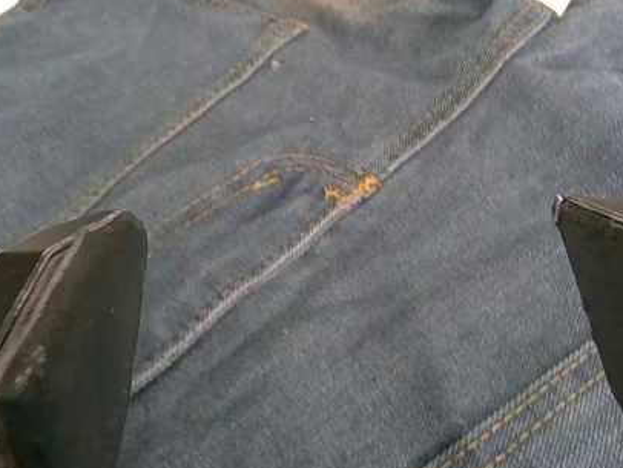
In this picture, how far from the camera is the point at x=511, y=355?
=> I'd say 14.6 cm.
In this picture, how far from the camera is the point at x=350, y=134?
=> I'd say 20.1 cm.
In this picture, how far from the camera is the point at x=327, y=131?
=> I'd say 20.3 cm.
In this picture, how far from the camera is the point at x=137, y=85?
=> I'd say 22.9 cm.
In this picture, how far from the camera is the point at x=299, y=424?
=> I'd say 14.2 cm.
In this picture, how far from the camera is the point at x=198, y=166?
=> I'd say 19.6 cm.
